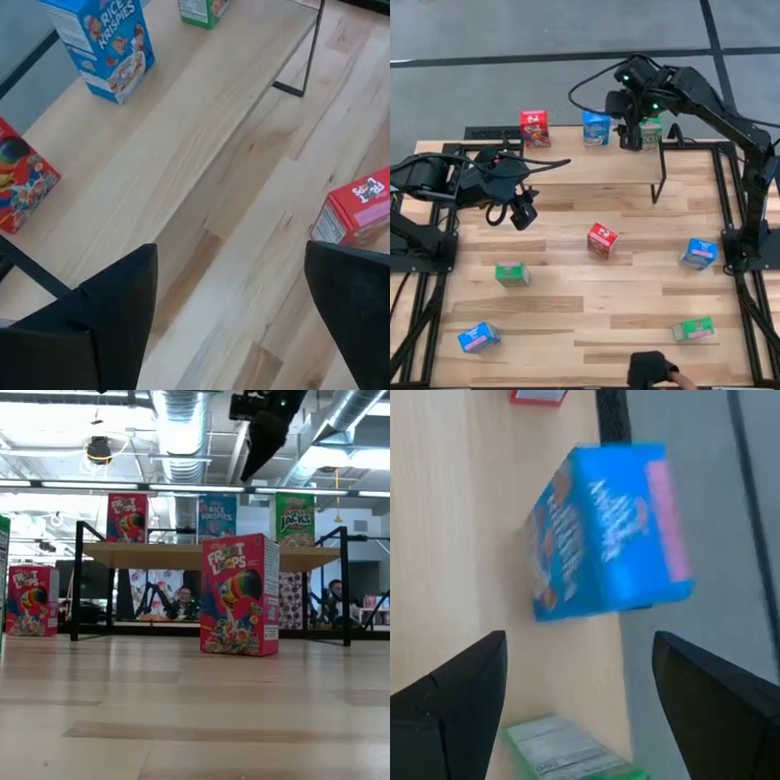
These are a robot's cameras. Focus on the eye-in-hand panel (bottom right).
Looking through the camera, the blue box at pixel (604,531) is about 14.7 centimeters away.
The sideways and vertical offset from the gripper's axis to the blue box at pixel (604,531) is 1.2 centimeters right and 2.6 centimeters up.
